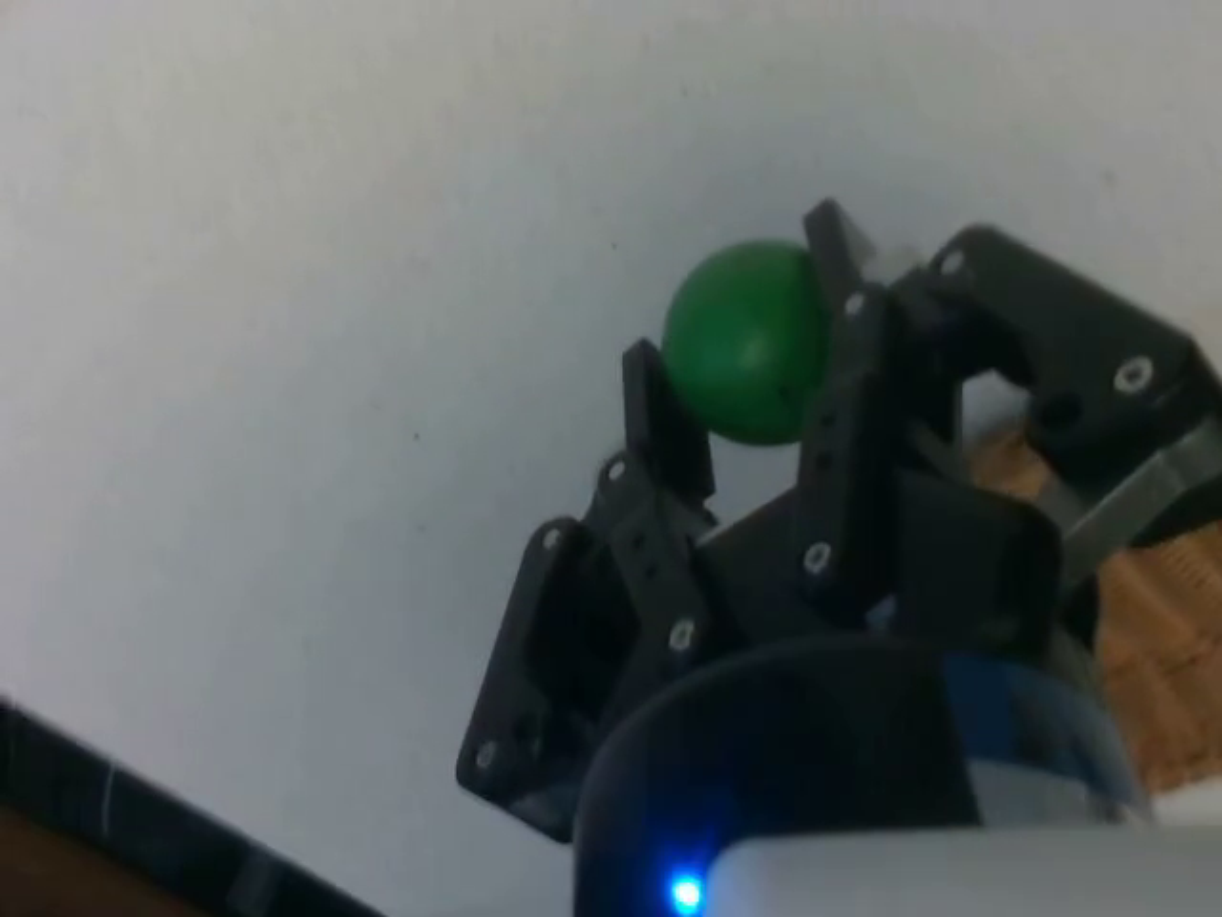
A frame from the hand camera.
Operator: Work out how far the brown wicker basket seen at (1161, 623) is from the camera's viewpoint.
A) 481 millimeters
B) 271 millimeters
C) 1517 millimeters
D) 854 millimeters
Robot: A
